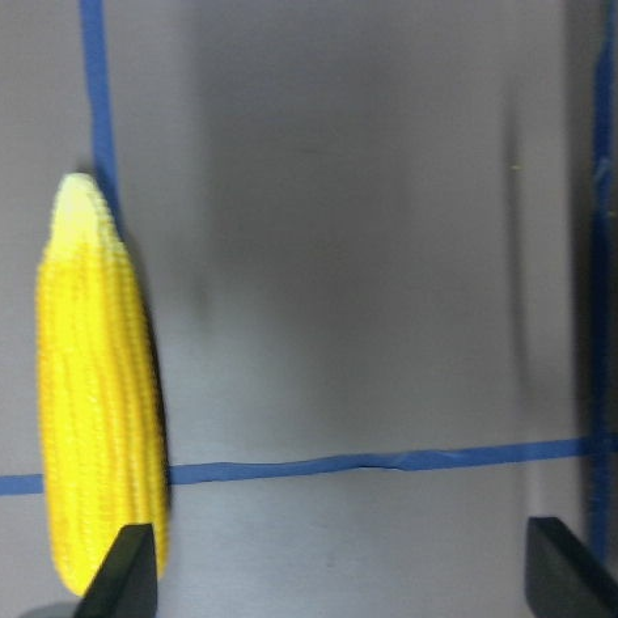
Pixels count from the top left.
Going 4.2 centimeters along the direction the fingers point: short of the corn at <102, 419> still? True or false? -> True.
